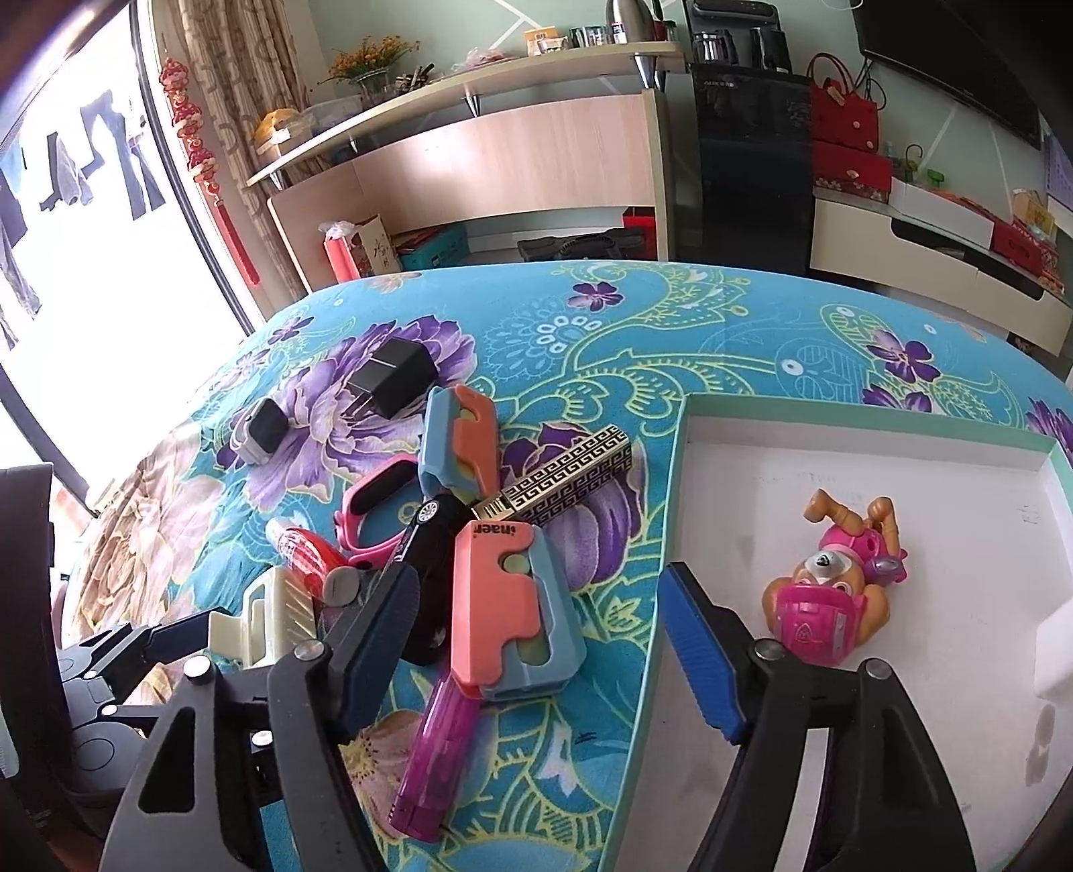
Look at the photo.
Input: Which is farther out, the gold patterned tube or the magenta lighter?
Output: The gold patterned tube.
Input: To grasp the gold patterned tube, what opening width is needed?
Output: 2.3 cm.
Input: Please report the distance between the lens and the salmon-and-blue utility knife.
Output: 13.9 cm.
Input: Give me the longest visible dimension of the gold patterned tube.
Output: 6.9 cm.
